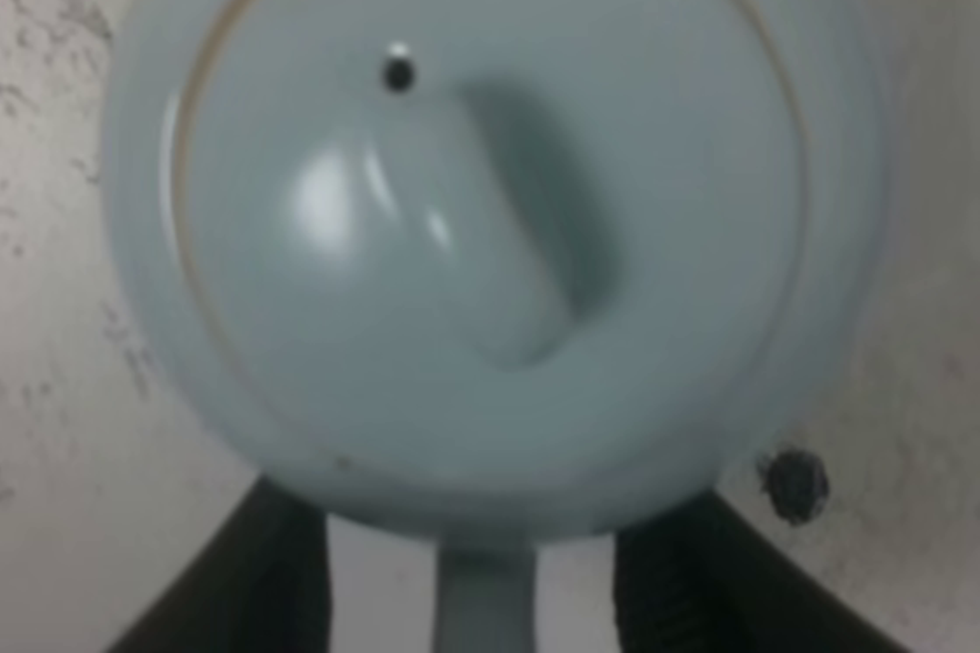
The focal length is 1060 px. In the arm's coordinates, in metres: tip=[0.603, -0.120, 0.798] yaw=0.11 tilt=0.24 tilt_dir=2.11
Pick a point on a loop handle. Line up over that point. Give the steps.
Loop handle: pixel (487, 610)
Going straight down, the gripper lands at: (446, 501)
Gap right in the picture ~ 0.005 m
Gap up in the picture ~ -0.003 m
Picture right, in the arm's axes = (cos(yaw), sin(yaw)) = (cos(0.11), sin(0.11)) = (0.994, 0.110)
Picture up, in the arm's axes = (-sin(yaw), cos(yaw)) = (-0.110, 0.994)
Move = gap right * picture right + gap up * picture up = 0.005 * (0.994, 0.110) + (-0.003) * (-0.110, 0.994) = (0.005, -0.002) m
Goal = tip + move = (0.603, -0.120) + (0.005, -0.002) = (0.608, -0.122) m
Distance to move = sqrt(0.005**2 + (-0.002)**2) = 0.005 m
Already lined up (within 0.02 m)? 0.005 < 0.02, so yes
